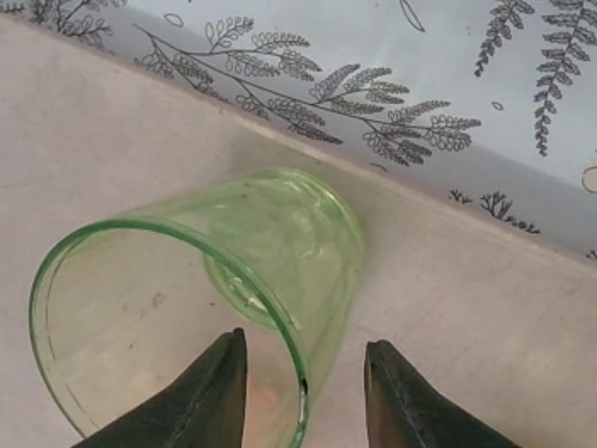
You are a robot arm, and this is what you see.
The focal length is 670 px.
Input: How far forward is the tray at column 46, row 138, measured from the fingertips along where the gripper points? Tell me briefly.
Output: About 10.6 cm, forward only.
Input: How far from the camera would you say the pale green faceted tumbler is? Answer in a sentence.
Output: The depth is 14.7 cm.
Input: how far left or right do the fingers have to go to be in line with the tray
Tell me briefly.
Output: Roughly 9.4 cm left for the tray.
Input: If I wanted my jaws lined up with the pale green faceted tumbler, how far would I slide sideways? Tell me briefly.
Output: Close to 1.0 cm left.
